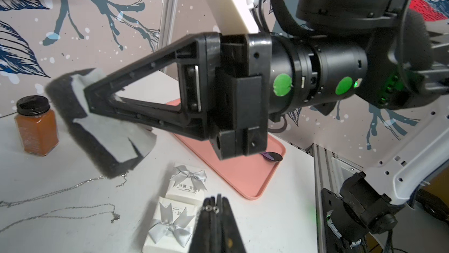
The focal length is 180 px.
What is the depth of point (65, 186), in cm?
33.3
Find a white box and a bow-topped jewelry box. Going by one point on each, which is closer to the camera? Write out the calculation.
White box: pixel (167, 249), depth ≈ 27.4 cm
Bow-topped jewelry box: pixel (187, 188), depth ≈ 35.7 cm
Depths: 27.4 < 35.7
Closer: white box
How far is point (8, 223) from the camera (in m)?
0.269
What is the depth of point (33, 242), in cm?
26.2
